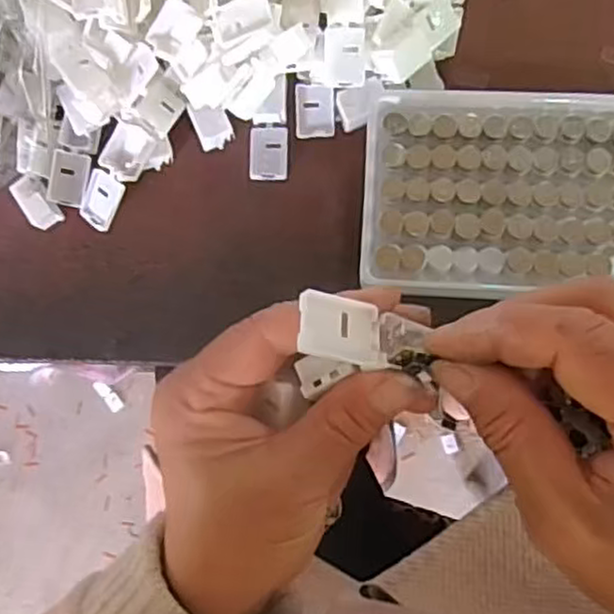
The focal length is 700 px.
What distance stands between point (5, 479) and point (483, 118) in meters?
0.979

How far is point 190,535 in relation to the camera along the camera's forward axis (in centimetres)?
24.3

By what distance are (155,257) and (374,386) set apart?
0.587ft

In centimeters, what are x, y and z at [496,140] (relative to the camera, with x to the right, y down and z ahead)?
(8.8, -7.7, 33.1)

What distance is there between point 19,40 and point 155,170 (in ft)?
0.307

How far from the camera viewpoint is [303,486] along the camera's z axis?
22.8cm

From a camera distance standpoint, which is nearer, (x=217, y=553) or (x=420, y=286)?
(x=217, y=553)

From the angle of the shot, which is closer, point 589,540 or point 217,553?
point 589,540

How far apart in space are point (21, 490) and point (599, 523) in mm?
1032

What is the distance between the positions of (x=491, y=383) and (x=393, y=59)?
185 mm

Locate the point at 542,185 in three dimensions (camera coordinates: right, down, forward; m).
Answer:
(0.110, -0.056, 0.332)

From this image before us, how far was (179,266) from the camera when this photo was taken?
1.186 ft

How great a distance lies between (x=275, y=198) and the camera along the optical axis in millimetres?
365

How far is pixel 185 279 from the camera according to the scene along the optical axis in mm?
361

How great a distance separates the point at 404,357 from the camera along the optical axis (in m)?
0.217

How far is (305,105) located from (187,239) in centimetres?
9.2

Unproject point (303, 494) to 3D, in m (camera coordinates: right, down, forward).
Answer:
(-0.001, 0.061, 0.228)

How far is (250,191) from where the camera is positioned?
1.194ft

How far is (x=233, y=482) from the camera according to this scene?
23.4 cm

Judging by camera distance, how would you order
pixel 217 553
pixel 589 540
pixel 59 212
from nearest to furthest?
pixel 589 540 → pixel 217 553 → pixel 59 212

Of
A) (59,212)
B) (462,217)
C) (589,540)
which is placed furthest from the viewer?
(59,212)

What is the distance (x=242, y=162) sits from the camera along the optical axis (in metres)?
0.364

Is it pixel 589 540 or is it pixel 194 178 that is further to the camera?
pixel 194 178
